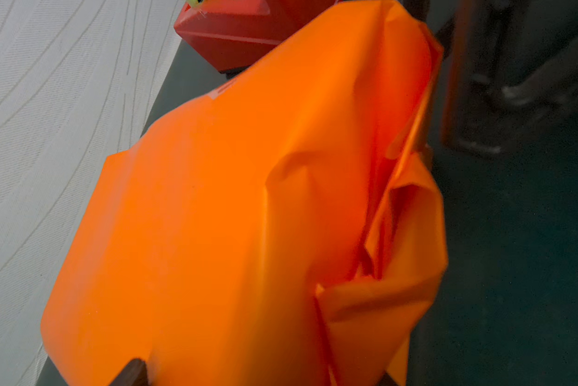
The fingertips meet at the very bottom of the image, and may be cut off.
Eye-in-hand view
(1) Which gripper-frame move puts the fingers right at the wrapped paper seen at (220,222)?
Solution: Left 7 mm; up 42 mm; forward 17 mm
(2) Tell me if the red tape dispenser seen at (263,14) is further right than the fingers. (yes/no)
Solution: Yes
(3) What distance along the pointing axis separates the jaws from the red tape dispenser seen at (263,14)?
Solution: 188 mm
